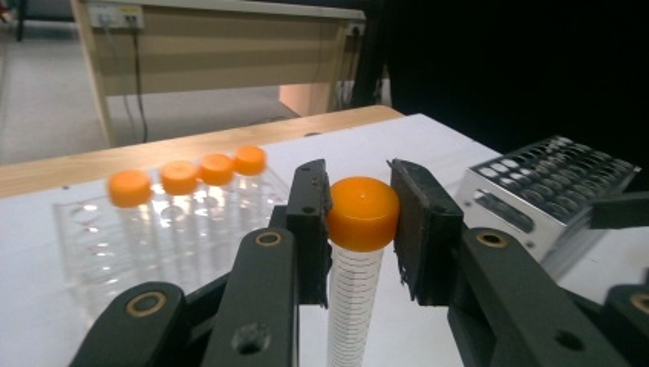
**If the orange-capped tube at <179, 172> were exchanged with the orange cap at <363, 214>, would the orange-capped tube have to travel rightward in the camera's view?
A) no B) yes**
B) yes

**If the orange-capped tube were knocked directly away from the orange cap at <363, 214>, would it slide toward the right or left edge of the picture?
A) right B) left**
B) left

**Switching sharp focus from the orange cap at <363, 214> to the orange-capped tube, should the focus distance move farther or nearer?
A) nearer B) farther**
B) farther

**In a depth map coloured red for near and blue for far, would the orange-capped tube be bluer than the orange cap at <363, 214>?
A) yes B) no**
A) yes

